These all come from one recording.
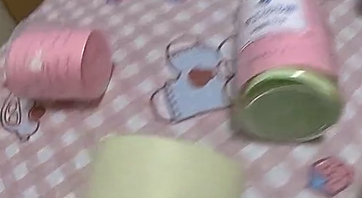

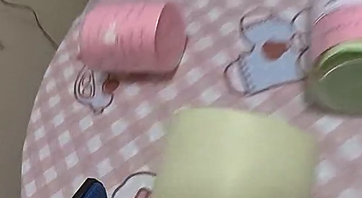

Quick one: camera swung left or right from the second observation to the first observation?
Right.
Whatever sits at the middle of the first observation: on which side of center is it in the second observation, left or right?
Right.
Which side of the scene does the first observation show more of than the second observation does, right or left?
Right.
